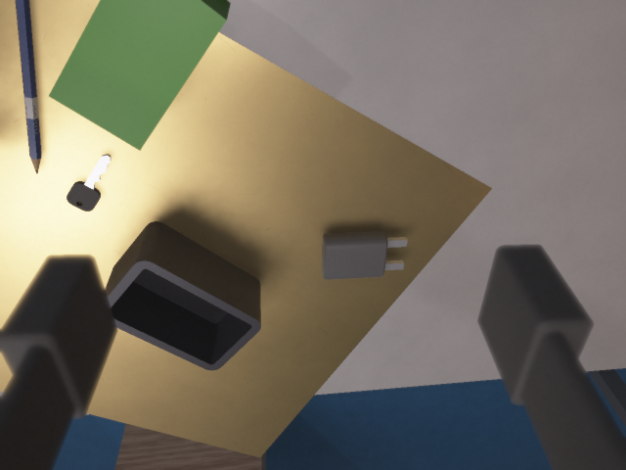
| the pencil located at (28, 80) depth value | 29.8 centimetres. |
| lens-to-block located at (136, 62) distance | 26.0 centimetres. |
| farther from lens, the key located at (88, 187) or the tray located at (178, 308) | The tray. |
| distance from camera to the surface at (168, 331) | 38.1 centimetres. |
